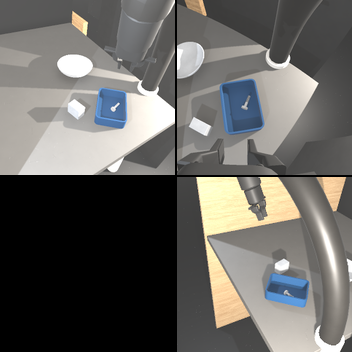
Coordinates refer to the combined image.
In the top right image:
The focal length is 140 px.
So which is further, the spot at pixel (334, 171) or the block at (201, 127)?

the spot at pixel (334, 171)

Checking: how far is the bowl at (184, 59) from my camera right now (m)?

around 0.471 metres

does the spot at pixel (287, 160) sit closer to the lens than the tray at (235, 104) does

no

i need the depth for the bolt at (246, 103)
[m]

around 0.421 metres

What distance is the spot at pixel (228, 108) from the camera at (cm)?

around 42.1 centimetres

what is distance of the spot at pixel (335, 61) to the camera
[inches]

around 63.3 inches

